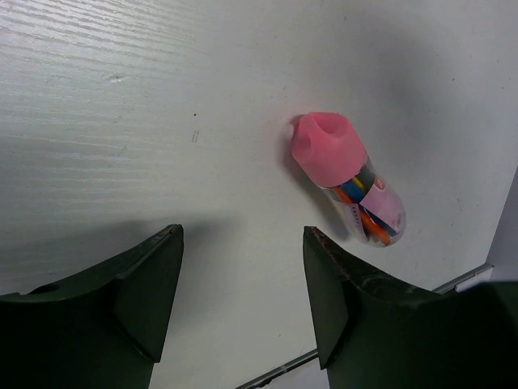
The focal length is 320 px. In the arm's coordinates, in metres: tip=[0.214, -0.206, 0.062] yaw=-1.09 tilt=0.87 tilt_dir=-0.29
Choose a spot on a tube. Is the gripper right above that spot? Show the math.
Tube: pixel (348, 182)
Going straight down, the gripper lands at: (190, 206)
Gap right in the picture ≈ 0.098 m
Gap up in the picture ≈ 0.005 m
Picture right, in the arm's axes = (cos(yaw), sin(yaw)) = (cos(-1.09), sin(-1.09)) = (0.462, -0.887)
Picture up, in the arm's axes = (-sin(yaw), cos(yaw)) = (0.887, 0.462)
Move = gap right × picture right + gap up × picture up = 0.098 × (0.462, -0.887) + 0.005 × (0.887, 0.462) = (0.050, -0.085) m
New position = tip + move = (0.214, -0.206) + (0.050, -0.085) = (0.264, -0.291) m
Length of the move = √(0.050² + (-0.085)²) = 0.099 m
Lined up (within 0.02 m)? 0.099 ≥ 0.02, so no
